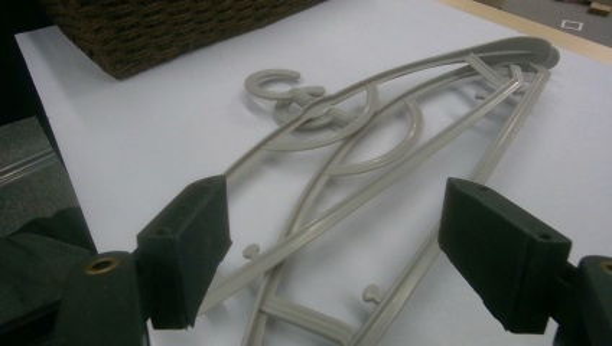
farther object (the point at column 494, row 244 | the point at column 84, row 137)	the point at column 84, row 137
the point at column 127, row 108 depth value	30.5 cm
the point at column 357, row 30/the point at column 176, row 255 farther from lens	the point at column 357, row 30
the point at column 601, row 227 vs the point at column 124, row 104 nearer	the point at column 601, row 227
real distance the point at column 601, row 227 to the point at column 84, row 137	41.2 cm
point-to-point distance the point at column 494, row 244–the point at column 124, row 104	33.6 cm
